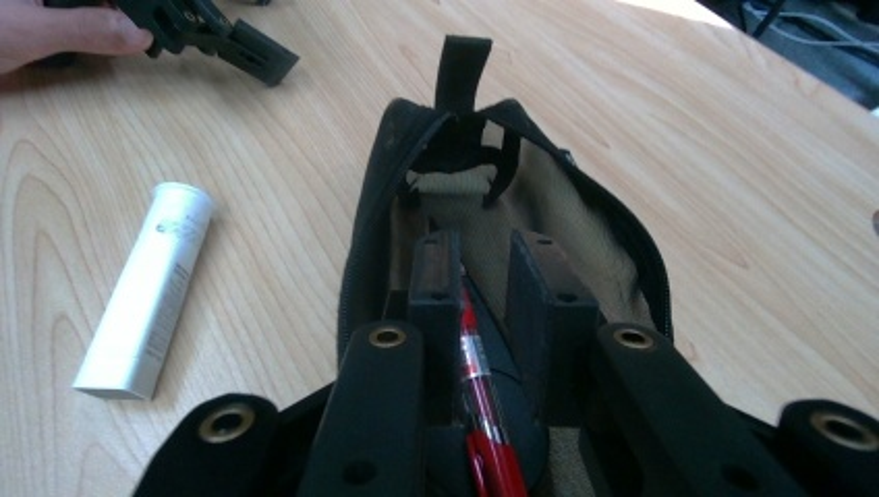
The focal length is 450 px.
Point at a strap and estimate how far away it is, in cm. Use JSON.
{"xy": [465, 50], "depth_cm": 17.3}
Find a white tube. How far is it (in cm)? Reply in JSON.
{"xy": [121, 369], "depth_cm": 15.8}
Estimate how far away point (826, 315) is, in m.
0.216
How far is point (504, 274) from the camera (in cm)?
21.4
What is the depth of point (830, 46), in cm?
143.6
